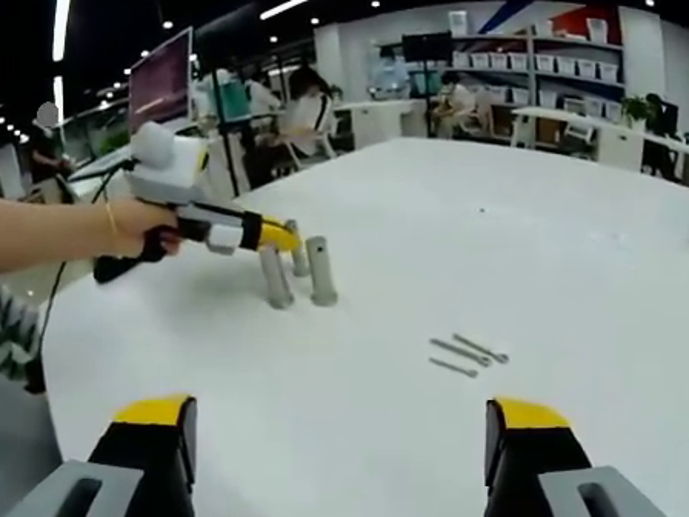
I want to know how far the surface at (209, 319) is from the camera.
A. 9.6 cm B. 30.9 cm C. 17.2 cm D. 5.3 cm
B.
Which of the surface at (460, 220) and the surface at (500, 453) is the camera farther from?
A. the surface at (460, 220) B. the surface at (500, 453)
A.
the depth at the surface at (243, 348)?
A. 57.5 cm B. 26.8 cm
B.
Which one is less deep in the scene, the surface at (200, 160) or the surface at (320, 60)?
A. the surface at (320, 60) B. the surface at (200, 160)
B.
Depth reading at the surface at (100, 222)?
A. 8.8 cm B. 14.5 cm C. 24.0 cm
C.
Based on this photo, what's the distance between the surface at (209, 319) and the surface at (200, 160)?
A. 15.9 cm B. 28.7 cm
A.
